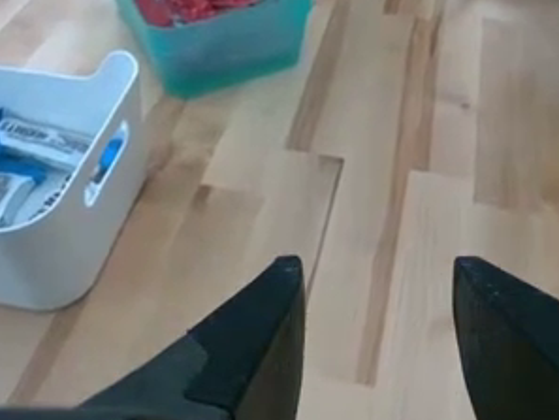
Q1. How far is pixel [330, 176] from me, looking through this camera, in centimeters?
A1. 40.1 centimeters.

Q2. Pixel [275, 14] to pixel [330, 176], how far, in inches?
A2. 5.1 inches.

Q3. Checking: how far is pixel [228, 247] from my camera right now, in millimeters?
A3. 367 millimeters.

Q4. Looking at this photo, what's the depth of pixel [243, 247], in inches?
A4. 14.4 inches.

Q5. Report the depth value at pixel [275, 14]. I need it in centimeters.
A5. 43.4 centimeters.

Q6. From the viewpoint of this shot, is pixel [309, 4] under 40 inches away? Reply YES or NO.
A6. YES.

